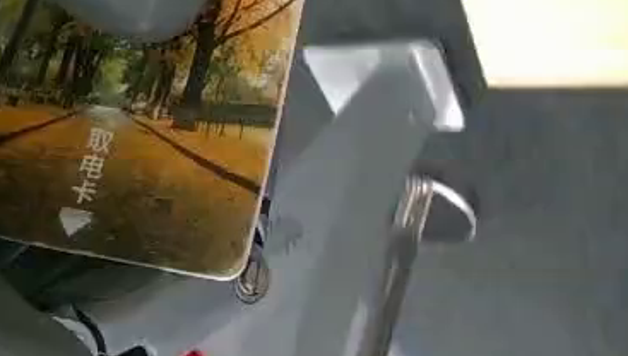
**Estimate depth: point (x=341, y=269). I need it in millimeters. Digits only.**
1507

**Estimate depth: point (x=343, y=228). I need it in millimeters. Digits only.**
1534

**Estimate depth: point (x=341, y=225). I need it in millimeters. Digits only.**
1528

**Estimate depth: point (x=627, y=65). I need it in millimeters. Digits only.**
551

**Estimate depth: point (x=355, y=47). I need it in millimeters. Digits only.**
1803

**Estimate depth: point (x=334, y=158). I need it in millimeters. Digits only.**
1614

